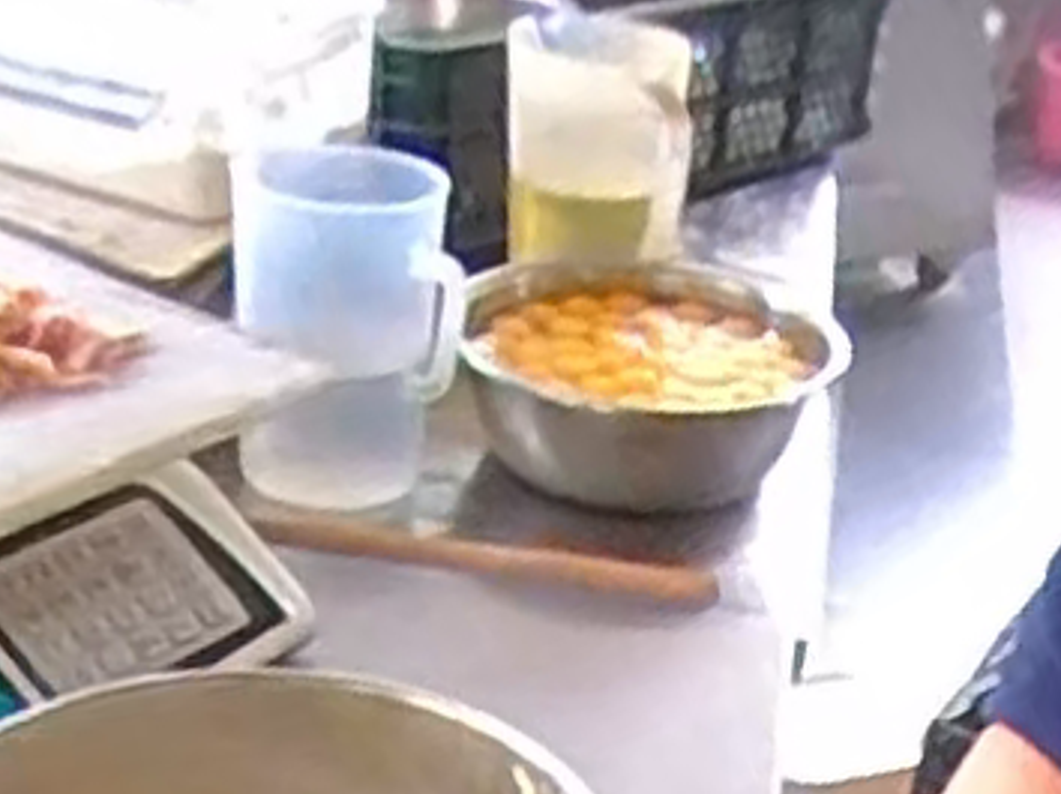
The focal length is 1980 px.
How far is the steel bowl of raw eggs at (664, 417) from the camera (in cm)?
138.1
